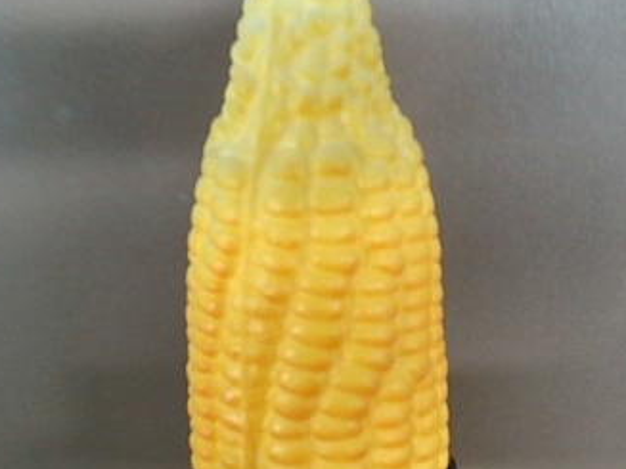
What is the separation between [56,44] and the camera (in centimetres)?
17.5

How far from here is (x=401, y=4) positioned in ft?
0.536

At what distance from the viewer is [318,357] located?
0.375ft

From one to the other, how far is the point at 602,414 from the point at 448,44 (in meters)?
0.102

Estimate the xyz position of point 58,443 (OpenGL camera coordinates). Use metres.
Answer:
(-0.068, -0.056, -0.207)

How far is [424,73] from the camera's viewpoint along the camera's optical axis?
16.7cm

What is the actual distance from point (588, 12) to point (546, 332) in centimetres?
7.7

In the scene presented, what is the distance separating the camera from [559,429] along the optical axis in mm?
190

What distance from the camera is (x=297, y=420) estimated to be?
0.386ft

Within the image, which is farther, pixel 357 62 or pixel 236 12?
pixel 236 12

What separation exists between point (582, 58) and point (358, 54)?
74 mm

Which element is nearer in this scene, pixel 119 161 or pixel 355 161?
pixel 355 161

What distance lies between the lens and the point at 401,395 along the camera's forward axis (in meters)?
0.119

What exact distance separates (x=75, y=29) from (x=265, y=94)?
0.082 m

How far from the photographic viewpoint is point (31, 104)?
180 mm

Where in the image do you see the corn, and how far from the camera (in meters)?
(313, 334), 0.113 meters

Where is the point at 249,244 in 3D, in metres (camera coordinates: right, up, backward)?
(-0.009, -0.001, -0.113)

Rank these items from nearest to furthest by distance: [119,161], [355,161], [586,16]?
[355,161] < [586,16] < [119,161]
